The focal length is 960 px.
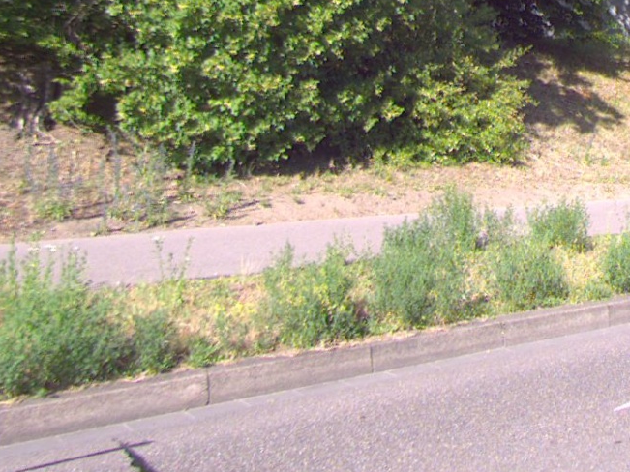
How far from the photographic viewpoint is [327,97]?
11.3m

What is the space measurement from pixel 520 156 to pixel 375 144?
233 centimetres

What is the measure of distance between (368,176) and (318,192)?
102 cm

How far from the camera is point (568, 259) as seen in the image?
25.9ft

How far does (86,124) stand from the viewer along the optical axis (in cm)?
1139

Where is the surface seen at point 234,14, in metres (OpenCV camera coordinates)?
(-0.80, -2.15, 9.86)

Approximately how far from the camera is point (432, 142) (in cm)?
1261

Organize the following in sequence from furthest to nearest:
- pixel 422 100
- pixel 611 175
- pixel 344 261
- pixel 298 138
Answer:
pixel 611 175 > pixel 422 100 > pixel 298 138 > pixel 344 261

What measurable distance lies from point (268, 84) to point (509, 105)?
170 inches

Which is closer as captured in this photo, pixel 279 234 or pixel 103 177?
pixel 279 234

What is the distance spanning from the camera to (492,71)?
13211mm

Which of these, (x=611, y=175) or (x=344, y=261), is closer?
(x=344, y=261)

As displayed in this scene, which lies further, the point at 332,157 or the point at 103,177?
the point at 332,157

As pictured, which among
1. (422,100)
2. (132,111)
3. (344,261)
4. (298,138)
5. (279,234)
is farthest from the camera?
(422,100)

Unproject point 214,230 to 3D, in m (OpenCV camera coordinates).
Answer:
(-0.88, -0.06, 9.27)

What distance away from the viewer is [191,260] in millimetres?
7994

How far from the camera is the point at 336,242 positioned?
25.8 feet

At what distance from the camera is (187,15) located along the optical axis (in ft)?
32.7

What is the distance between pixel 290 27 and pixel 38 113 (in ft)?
9.29

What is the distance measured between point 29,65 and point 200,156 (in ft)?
9.54

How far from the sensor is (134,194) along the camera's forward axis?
10.00m

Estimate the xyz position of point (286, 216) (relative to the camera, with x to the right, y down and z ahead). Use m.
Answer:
(-0.26, -0.21, 10.20)

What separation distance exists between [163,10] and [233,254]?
353 centimetres
